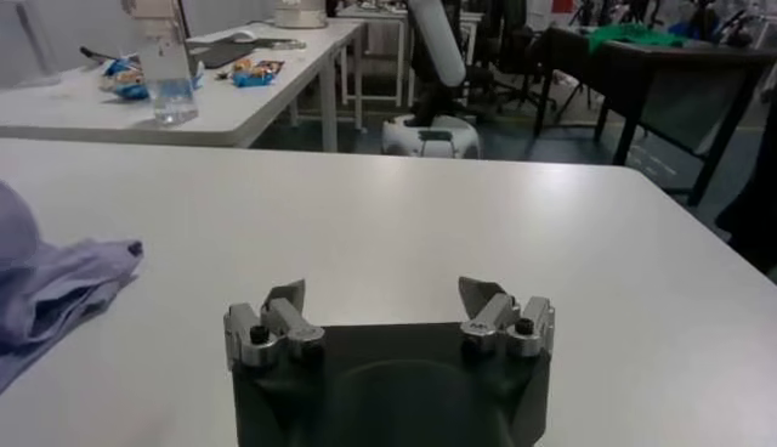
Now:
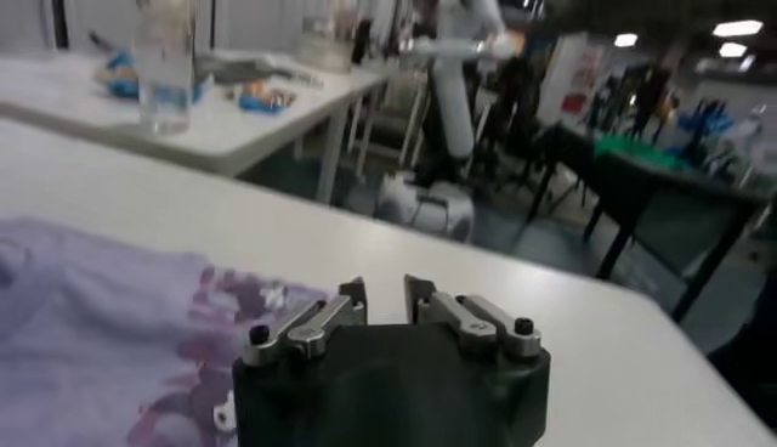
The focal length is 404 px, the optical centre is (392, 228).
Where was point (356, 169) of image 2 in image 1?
[355, 121]
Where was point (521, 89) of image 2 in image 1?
[506, 0]
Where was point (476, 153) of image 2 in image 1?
[470, 79]
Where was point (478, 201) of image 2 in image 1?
[482, 126]
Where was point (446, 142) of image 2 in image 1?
[437, 74]
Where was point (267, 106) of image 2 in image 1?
[259, 77]
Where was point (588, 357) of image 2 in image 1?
[575, 222]
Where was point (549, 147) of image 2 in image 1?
[544, 55]
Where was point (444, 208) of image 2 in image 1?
[449, 140]
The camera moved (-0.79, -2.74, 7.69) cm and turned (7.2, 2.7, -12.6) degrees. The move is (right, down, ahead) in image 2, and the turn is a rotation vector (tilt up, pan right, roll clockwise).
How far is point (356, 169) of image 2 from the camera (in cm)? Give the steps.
Same point in image 1: (355, 121)
Lens distortion: small
Corrected for the turn = (355, 121) rotated by (-7.2, -2.7, 12.6) degrees = (355, 166)
Parallax in y = 166 - 169 = -3 px, too small to triangulate
Depth by eye ≈ 320.6 cm
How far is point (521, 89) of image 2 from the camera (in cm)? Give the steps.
Same point in image 1: (506, 0)
Lens distortion: small
Corrected for the turn = (506, 0) rotated by (-7.2, -2.7, 12.6) degrees = (518, 91)
Parallax in x = 518 - 521 = -3 px, too small to triangulate
Depth by eye ≈ 355.3 cm
